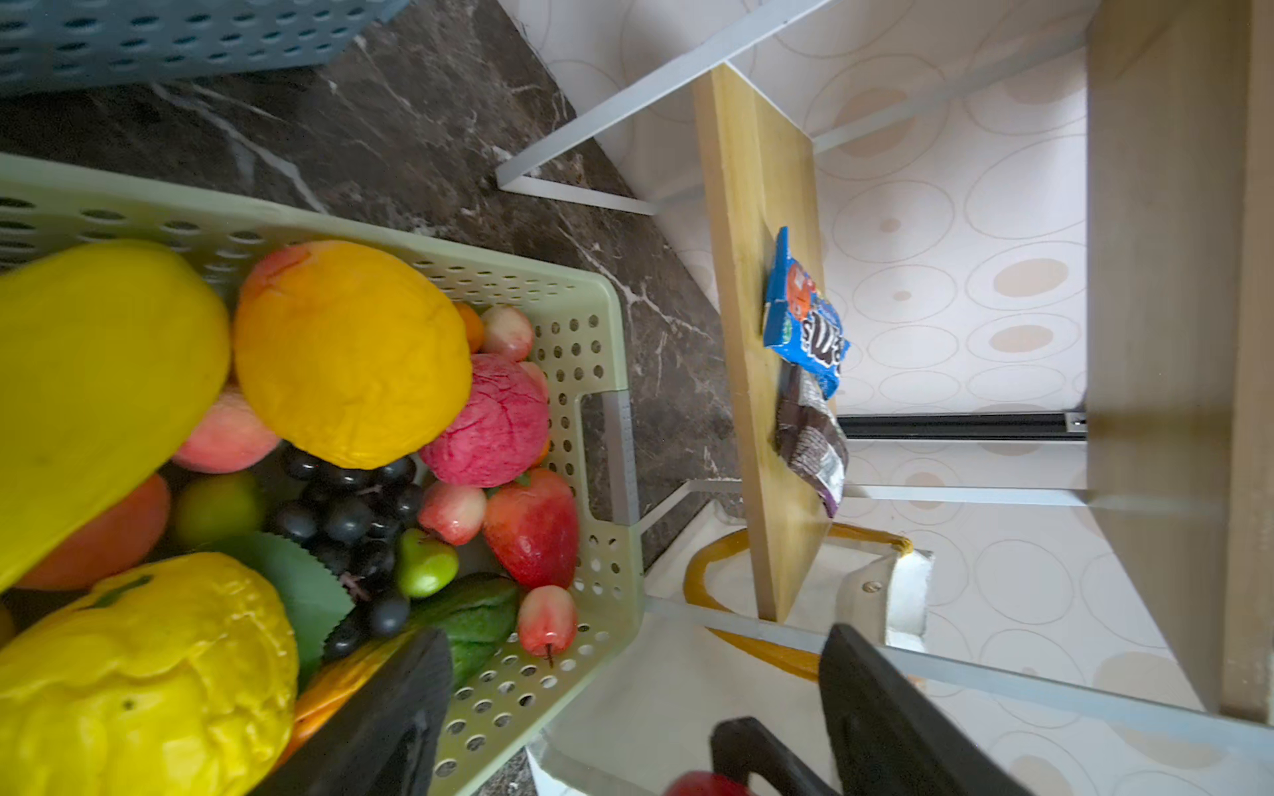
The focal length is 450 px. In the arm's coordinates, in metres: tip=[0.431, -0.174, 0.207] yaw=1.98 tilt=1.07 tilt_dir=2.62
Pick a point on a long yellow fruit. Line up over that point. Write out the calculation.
Long yellow fruit: at (113, 319)
Spot straight below the gripper: (318, 559)
Gap right in the picture: about -0.062 m
Gap up in the picture: about 0.071 m
Picture right, in the arm's axes = (cos(yaw), sin(yaw)) = (cos(1.98), sin(1.98)) = (-0.398, 0.917)
Picture up, in the arm's axes = (-sin(yaw), cos(yaw)) = (-0.917, -0.398)
Move = gap right * picture right + gap up * picture up = -0.062 * (-0.398, 0.917) + 0.071 * (-0.917, -0.398) = (-0.040, -0.085) m
New position = tip + move = (0.431, -0.174) + (-0.040, -0.085) = (0.391, -0.259) m
Distance to move = sqrt((-0.040)^2 + (-0.085)^2) = 0.094 m
Lined up already (within 0.02 m)? 0.094 >= 0.02, so no
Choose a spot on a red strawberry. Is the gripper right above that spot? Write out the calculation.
Red strawberry: at (533, 521)
Spot straight below the gripper: (318, 559)
Gap right in the picture: about 0.106 m
Gap up in the picture: about 0.000 m
Picture right, in the arm's axes = (cos(yaw), sin(yaw)) = (cos(1.98), sin(1.98)) = (-0.398, 0.917)
Picture up, in the arm's axes = (-sin(yaw), cos(yaw)) = (-0.917, -0.398)
Move = gap right * picture right + gap up * picture up = 0.106 * (-0.398, 0.917) + 0.000 * (-0.917, -0.398) = (-0.042, 0.097) m
New position = tip + move = (0.431, -0.174) + (-0.042, 0.097) = (0.389, -0.077) m
Distance to move = sqrt((-0.042)^2 + 0.097^2) = 0.106 m
Lined up (within 0.02 m)? 0.106 >= 0.02, so no
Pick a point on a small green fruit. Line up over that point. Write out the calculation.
Small green fruit: at (426, 568)
Spot straight below the gripper: (318, 559)
Gap right in the picture: about 0.054 m
Gap up in the picture: about -0.016 m
Picture right, in the arm's axes = (cos(yaw), sin(yaw)) = (cos(1.98), sin(1.98)) = (-0.398, 0.917)
Picture up, in the arm's axes = (-sin(yaw), cos(yaw)) = (-0.917, -0.398)
Move = gap right * picture right + gap up * picture up = 0.054 * (-0.398, 0.917) + (-0.016) * (-0.917, -0.398) = (-0.007, 0.056) m
New position = tip + move = (0.431, -0.174) + (-0.007, 0.056) = (0.424, -0.118) m
Distance to move = sqrt((-0.007)^2 + 0.056^2) = 0.056 m
Lined up already (within 0.02 m)? 0.056 >= 0.02, so no
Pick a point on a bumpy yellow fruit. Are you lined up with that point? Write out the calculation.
Bumpy yellow fruit: at (148, 684)
Spot straight below the gripper: (318, 559)
Gap right in the picture: about -0.050 m
Gap up in the picture: about -0.013 m
Picture right, in the arm's axes = (cos(yaw), sin(yaw)) = (cos(1.98), sin(1.98)) = (-0.398, 0.917)
Picture up, in the arm's axes = (-sin(yaw), cos(yaw)) = (-0.917, -0.398)
Move = gap right * picture right + gap up * picture up = -0.050 * (-0.398, 0.917) + (-0.013) * (-0.917, -0.398) = (0.032, -0.041) m
New position = tip + move = (0.431, -0.174) + (0.032, -0.041) = (0.463, -0.215) m
Distance to move = sqrt(0.032^2 + (-0.041)^2) = 0.052 m
Lined up (within 0.02 m)? 0.052 >= 0.02, so no
